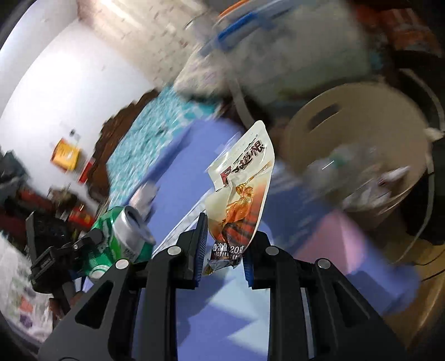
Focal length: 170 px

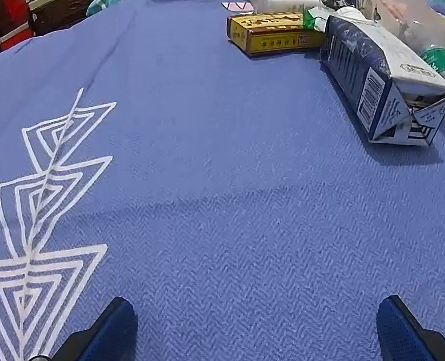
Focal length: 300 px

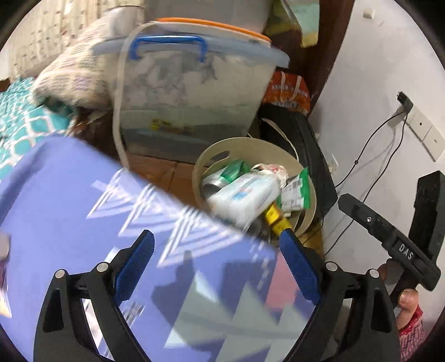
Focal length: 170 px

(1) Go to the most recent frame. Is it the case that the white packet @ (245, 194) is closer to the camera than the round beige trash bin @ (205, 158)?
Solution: yes
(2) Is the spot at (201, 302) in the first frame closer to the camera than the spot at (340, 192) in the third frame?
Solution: yes
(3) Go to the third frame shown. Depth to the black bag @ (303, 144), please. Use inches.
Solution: 26.4
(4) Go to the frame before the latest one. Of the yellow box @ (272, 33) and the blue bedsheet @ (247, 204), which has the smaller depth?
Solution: blue bedsheet
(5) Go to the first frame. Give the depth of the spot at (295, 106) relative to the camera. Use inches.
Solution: 17.6
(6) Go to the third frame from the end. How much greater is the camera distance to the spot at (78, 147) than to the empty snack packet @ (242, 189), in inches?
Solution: 63.1
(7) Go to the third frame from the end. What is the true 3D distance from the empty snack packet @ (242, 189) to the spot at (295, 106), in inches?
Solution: 18.1
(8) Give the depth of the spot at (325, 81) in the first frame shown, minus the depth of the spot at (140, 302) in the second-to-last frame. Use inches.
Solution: 7.1
